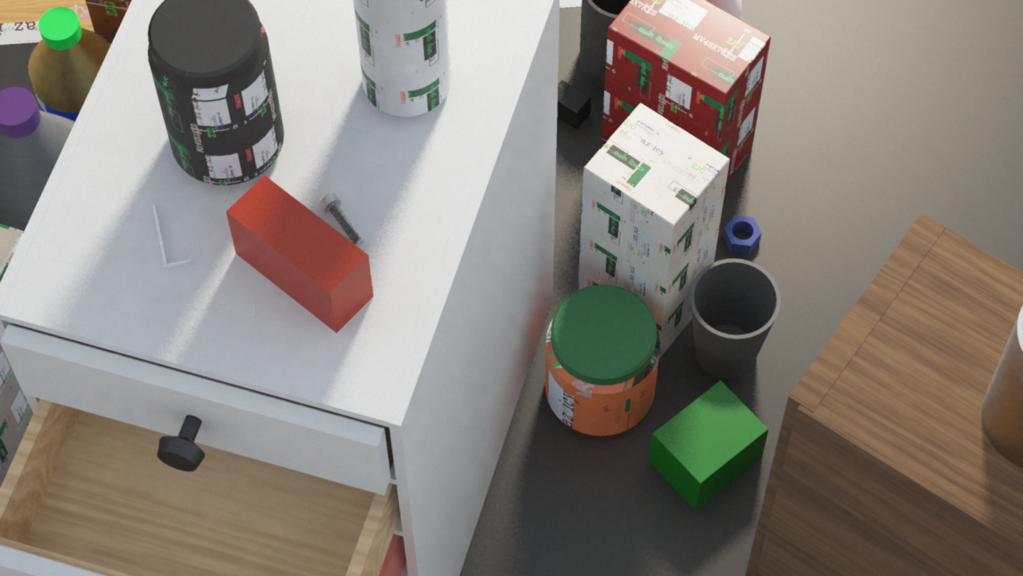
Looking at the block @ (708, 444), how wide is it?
0.3 feet.
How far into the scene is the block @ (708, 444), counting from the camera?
5.4 feet.
